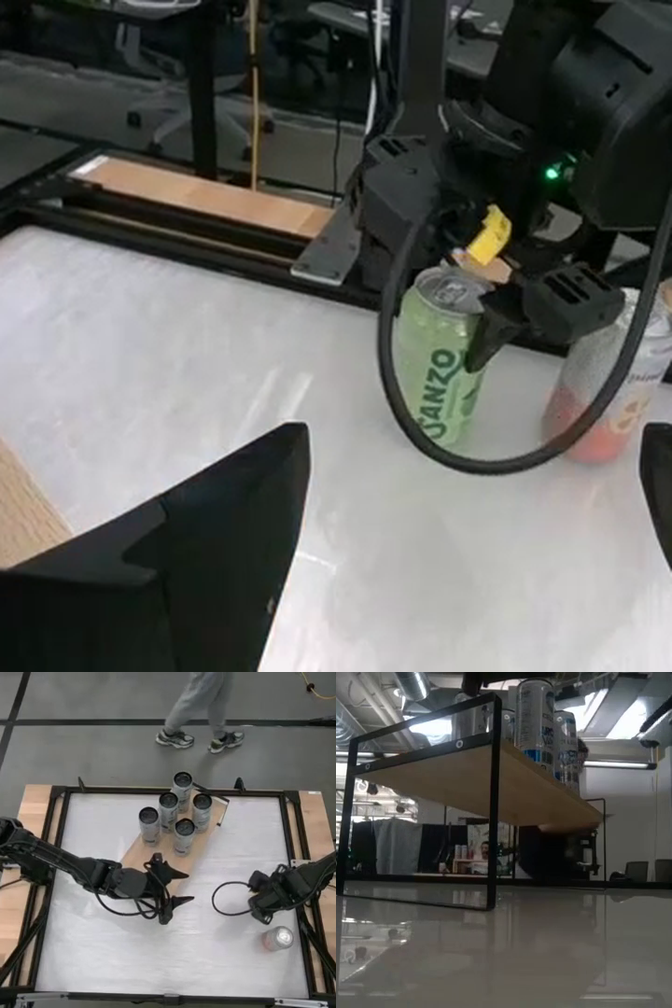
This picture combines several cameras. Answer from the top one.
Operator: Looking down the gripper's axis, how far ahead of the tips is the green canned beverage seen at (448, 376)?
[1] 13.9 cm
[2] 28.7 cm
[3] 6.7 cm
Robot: [2]
